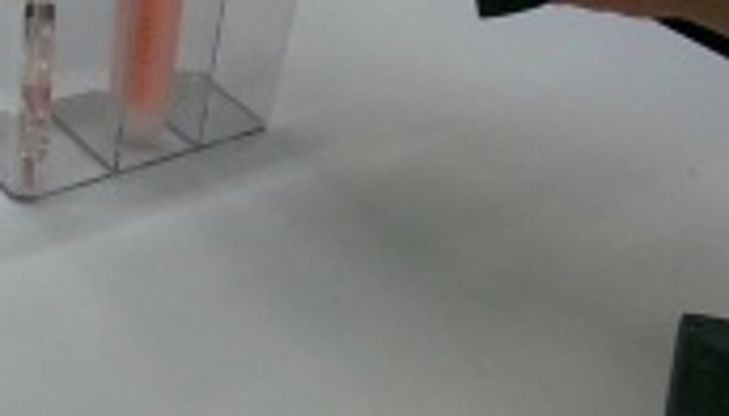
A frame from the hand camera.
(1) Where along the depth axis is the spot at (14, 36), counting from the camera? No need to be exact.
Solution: ~30 cm
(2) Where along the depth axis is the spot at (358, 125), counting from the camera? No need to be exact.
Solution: ~44 cm
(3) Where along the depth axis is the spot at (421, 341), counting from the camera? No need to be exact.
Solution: ~32 cm
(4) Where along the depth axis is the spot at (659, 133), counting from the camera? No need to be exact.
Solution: ~51 cm
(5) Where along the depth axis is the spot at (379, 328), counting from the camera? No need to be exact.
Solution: ~32 cm
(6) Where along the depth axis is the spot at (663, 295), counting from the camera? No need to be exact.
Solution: ~38 cm
